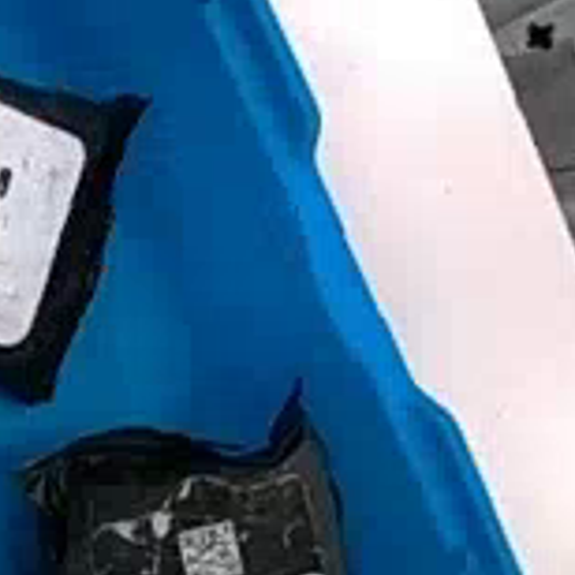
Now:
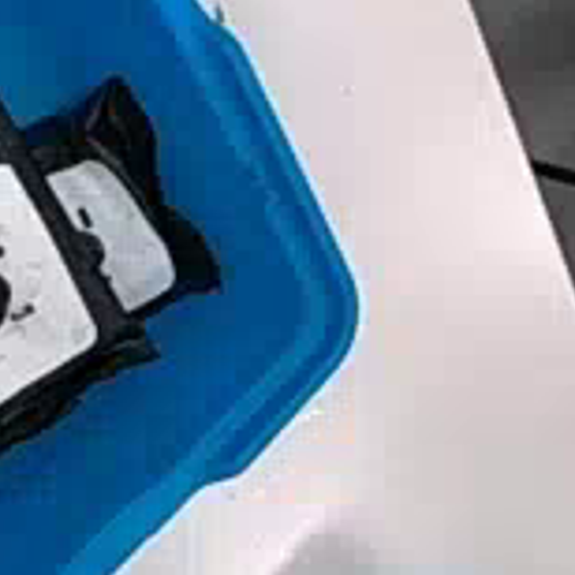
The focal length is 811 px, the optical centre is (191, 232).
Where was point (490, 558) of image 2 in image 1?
out of view
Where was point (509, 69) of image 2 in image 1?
hidden
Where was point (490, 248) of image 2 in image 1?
out of view
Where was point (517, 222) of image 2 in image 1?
out of view
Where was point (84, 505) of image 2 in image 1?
out of view
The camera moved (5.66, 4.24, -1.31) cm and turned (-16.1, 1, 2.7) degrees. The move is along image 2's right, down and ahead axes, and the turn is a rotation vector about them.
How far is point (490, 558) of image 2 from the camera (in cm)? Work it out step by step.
In image 1: out of view, so can't triangulate
Depth by eye: about 47.4 cm
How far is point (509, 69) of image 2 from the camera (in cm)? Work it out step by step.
In image 1: hidden, so can't triangulate
Depth by eye: about 164.3 cm
